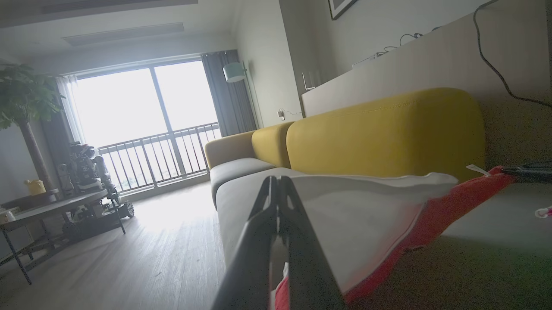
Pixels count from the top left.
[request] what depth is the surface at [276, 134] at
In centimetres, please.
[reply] 182.4 centimetres
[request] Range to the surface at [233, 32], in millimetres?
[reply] 3392 millimetres
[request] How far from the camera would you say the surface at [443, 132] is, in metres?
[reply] 0.624 metres
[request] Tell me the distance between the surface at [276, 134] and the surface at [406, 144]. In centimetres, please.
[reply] 123.7 centimetres
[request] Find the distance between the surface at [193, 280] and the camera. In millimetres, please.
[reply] 1071 millimetres
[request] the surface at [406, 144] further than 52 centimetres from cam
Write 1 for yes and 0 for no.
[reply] 1
